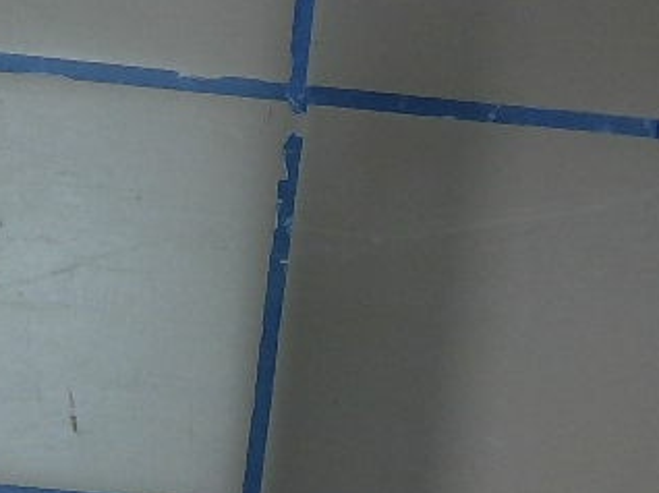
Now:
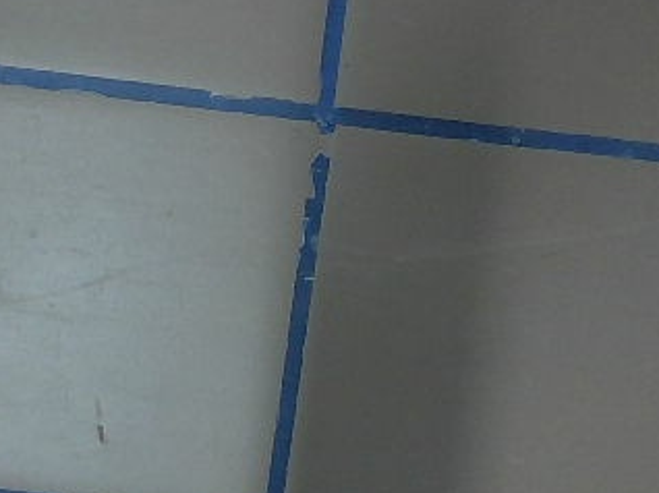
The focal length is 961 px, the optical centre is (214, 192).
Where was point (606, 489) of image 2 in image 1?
[586, 469]
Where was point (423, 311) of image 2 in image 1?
[400, 293]
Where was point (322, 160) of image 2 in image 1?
[294, 140]
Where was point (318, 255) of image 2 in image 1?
[291, 238]
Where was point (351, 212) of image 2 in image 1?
[325, 193]
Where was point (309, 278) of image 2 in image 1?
[284, 261]
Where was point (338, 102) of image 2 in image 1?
[310, 81]
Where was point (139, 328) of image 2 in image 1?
[111, 315]
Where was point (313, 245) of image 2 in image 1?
[287, 228]
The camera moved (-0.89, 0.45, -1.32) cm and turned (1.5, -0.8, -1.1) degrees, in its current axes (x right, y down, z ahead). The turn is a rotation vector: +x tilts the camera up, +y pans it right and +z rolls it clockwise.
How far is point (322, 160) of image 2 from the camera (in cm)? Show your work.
Same point in image 1: (294, 140)
Lens distortion: small
Without the rotation = (294, 140) rotated by (-1.5, 0.8, 1.1) degrees = (308, 167)
Disparity in x = 308 − 322 = -14 px
Pixels from centre = 308 − 214 = 94 px
Depth = (focal length × move right − pixels from centre × move ahead) ÷ disparity = (961 × (-0.89) − 94 × (-1.32)) ÷ (-14) = (-855.29 − (-124.08)) ÷ (-14) = -731.21 ÷ (-14) = 52.2 cm
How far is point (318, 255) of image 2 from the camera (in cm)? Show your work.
Same point in image 1: (291, 238)
Lens distortion: small
Without the rotation = (291, 238) rotated by (-1.5, 0.8, 1.1) degrees = (304, 265)
Disparity in x = 304 − 318 = -14 px
Pixels from centre = 304 − 214 = 90 px
Depth = (focal length × move right − pixels from centre × move ahead) ÷ disparity = (961 × (-0.89) − 90 × (-1.32)) ÷ (-14) = (-855.29 − (-118.8)) ÷ (-14) = -736.49 ÷ (-14) = 52.6 cm
